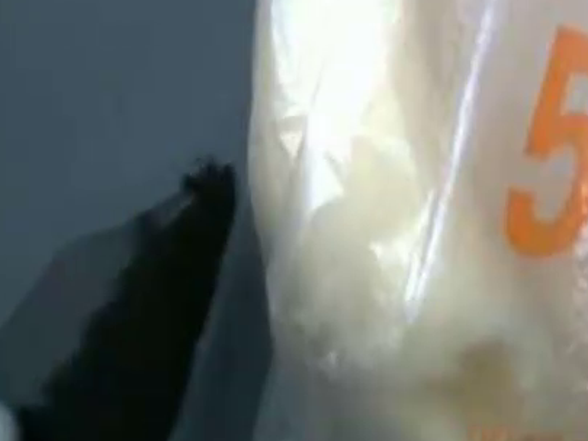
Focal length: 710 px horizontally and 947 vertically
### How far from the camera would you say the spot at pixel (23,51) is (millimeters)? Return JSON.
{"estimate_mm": 146}

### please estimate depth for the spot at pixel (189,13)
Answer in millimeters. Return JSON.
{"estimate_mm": 147}

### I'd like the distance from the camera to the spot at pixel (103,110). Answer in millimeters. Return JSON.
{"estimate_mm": 141}

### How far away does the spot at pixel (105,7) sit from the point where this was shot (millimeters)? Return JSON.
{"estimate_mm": 148}

